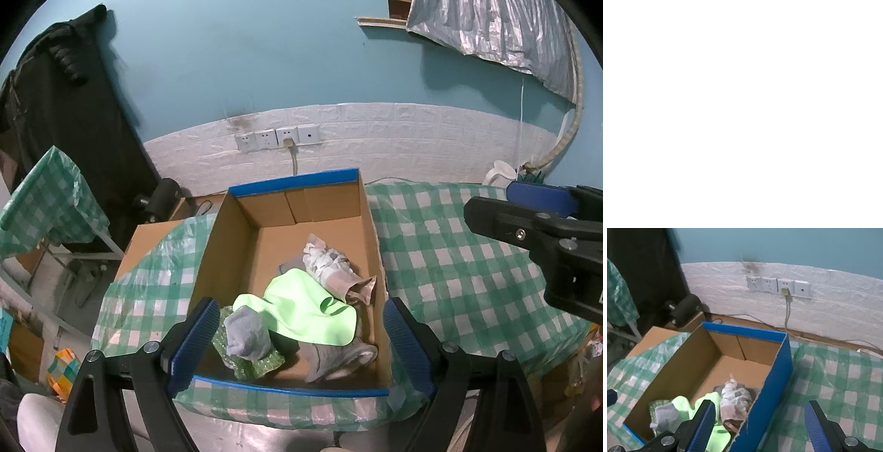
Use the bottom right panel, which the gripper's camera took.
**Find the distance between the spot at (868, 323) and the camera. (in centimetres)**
Maybe 75.1 centimetres.

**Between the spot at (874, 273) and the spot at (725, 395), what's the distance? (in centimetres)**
About 71.2 centimetres, straight-line.

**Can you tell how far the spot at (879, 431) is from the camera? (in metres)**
I'd estimate 0.283 metres.

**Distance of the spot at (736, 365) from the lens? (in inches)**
Around 18.9 inches.

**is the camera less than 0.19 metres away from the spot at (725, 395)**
no

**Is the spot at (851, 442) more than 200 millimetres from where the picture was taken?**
no

